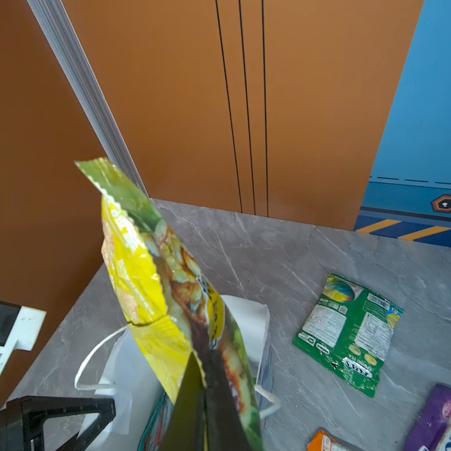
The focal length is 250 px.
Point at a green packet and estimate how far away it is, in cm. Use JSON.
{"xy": [344, 335], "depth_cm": 43.9}
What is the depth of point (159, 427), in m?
0.34
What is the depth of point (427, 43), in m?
0.34
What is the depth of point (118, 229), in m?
0.09
